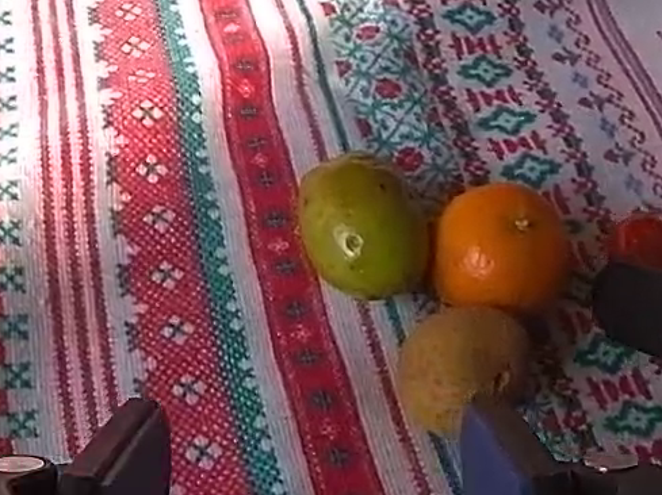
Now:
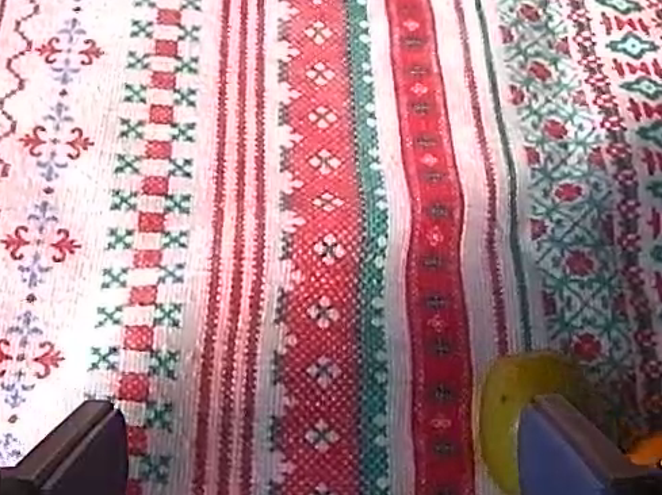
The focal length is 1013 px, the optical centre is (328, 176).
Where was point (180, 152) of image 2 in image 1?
[2, 62]
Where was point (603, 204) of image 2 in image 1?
[402, 37]
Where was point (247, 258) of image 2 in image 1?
[73, 133]
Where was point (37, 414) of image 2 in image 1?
out of view
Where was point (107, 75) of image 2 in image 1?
out of view
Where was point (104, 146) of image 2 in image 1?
out of view
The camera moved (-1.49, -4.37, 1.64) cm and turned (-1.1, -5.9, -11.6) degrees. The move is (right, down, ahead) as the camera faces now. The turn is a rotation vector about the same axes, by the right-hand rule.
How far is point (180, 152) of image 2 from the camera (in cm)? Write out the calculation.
Match in image 1: (2, 62)
Lens distortion: too large to triangulate
Depth ≈ 24.9 cm
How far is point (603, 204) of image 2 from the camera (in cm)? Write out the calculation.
Match in image 1: (402, 37)
Lens distortion: too large to triangulate
Depth ≈ 25.9 cm
